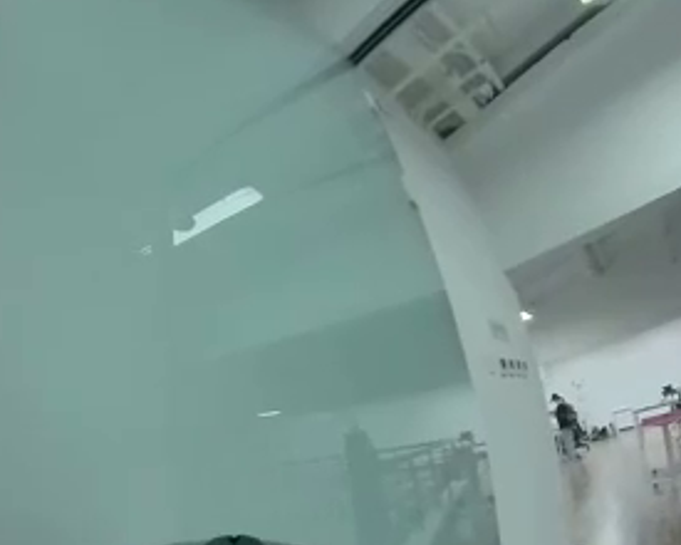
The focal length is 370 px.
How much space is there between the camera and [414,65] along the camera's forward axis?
2478 mm

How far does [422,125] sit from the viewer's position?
9.820 feet

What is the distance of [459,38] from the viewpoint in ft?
7.751

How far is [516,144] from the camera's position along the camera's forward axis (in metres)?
2.823

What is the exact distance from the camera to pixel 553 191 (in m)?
2.605

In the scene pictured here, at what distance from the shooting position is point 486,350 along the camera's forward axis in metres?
1.980

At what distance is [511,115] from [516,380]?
1.941m

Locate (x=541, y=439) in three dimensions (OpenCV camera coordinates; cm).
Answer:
(129.1, 96.5, 215.2)

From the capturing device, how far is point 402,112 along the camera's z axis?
106.12 inches

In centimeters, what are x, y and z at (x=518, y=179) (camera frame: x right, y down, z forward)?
(130.7, -69.3, 278.9)

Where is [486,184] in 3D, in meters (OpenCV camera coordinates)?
(1.120, -0.681, 2.951)

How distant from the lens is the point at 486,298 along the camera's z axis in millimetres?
2307

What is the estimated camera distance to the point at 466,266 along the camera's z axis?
2255 millimetres
